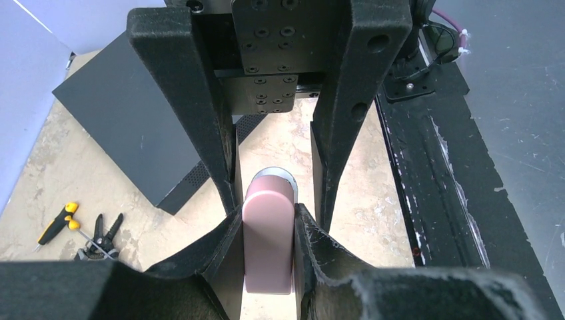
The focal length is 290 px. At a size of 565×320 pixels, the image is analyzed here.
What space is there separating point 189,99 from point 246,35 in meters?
0.033

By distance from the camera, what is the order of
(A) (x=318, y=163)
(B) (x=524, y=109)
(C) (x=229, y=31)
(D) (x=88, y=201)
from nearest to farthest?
(C) (x=229, y=31)
(A) (x=318, y=163)
(B) (x=524, y=109)
(D) (x=88, y=201)

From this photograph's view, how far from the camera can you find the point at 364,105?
0.123 metres

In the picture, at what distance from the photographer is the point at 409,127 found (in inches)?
15.96

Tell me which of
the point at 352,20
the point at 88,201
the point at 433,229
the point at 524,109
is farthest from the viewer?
the point at 88,201

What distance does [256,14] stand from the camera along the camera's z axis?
0.330 ft

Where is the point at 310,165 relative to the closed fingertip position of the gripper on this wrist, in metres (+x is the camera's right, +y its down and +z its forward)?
(0.043, -0.022, 0.274)

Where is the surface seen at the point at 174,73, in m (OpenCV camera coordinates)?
(-0.040, -0.032, 0.102)

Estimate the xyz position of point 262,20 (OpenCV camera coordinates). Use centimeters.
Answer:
(-0.9, -5.2, 10.4)

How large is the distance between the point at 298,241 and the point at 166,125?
0.435 metres

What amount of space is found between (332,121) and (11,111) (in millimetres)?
784

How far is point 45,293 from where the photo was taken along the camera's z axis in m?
0.032

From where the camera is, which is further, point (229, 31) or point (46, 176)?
point (46, 176)

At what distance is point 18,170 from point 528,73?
937mm

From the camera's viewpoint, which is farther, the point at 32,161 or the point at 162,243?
the point at 32,161

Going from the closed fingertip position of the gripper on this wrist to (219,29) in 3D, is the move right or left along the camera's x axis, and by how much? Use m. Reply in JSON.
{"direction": "left", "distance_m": 0.020}

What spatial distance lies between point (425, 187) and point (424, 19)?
217mm

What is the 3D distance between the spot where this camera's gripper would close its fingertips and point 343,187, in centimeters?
26.0

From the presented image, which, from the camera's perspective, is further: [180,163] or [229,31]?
[180,163]

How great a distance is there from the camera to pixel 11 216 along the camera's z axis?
1.718 feet

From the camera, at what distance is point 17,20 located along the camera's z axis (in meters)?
0.651

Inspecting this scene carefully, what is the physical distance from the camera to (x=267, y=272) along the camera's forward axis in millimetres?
130

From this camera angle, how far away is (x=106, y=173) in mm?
516

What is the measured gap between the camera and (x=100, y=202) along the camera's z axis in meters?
0.488

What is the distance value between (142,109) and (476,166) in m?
0.525

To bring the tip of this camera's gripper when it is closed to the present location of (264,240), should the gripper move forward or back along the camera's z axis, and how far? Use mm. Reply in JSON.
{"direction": "back", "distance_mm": 25}

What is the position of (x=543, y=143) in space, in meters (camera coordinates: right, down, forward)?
(0.314, -0.024, 0.347)
